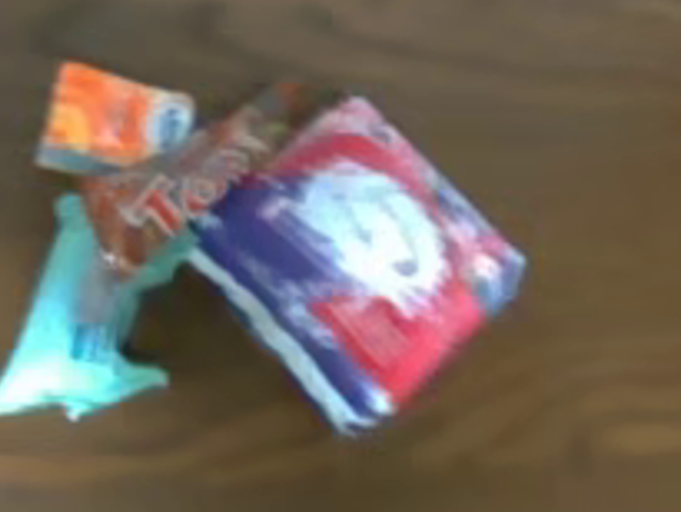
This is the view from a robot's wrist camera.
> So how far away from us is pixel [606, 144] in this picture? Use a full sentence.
The camera is separated from pixel [606, 144] by 72 centimeters.
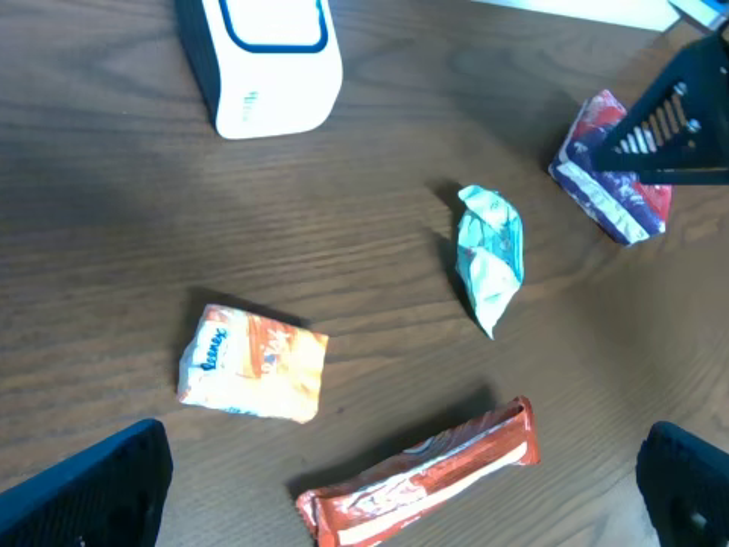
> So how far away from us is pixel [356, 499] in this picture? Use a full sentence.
The camera is separated from pixel [356, 499] by 28 centimeters.
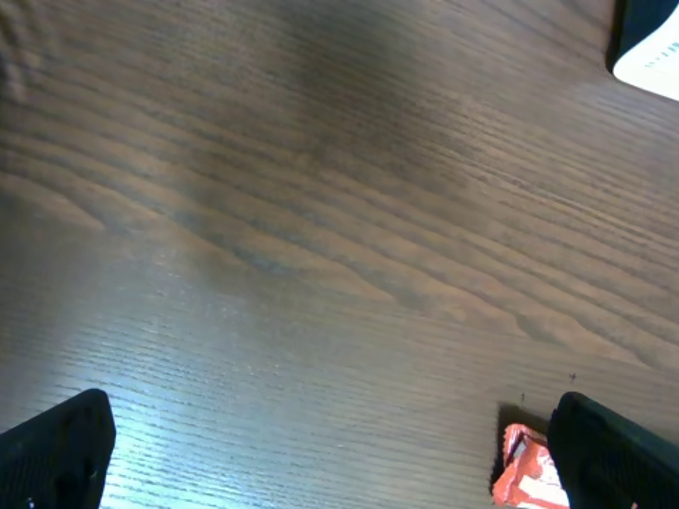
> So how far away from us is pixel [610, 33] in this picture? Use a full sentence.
The camera is separated from pixel [610, 33] by 32 centimeters.
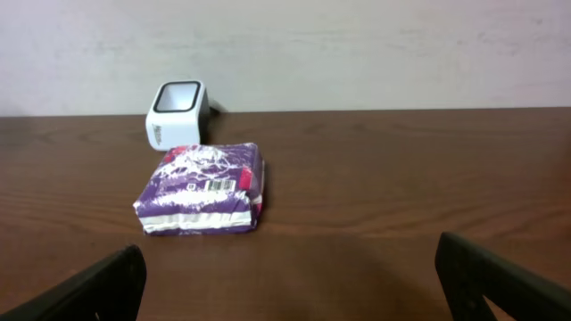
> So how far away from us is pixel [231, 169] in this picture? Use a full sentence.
The camera is separated from pixel [231, 169] by 33 centimeters.
